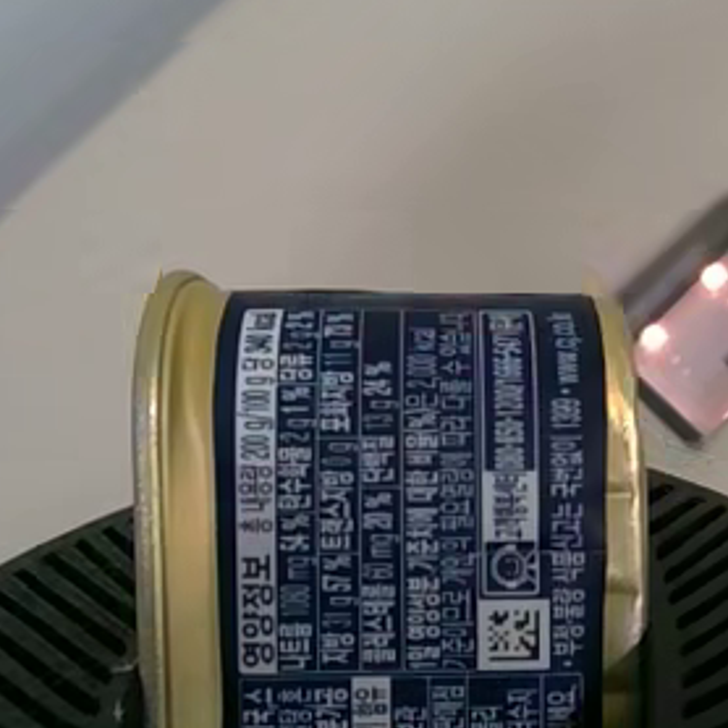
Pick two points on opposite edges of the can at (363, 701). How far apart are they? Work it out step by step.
True size ≈ 4.6 cm
Endpoints: (147, 701), (635, 701)
Size in the image = 635 - 147 = 488 px
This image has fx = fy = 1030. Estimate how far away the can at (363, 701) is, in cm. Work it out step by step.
Depth = focal length * true size / size in the image = 1030 * 4.6 / 488 = 9.7 cm
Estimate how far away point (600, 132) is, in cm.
33.0
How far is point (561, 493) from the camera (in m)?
0.098
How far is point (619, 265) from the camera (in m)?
0.316
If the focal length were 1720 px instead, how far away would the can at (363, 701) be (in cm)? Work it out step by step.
Depth = focal length * true size / size in the image = 1720 * 4.6 / 488 = 16.2 cm
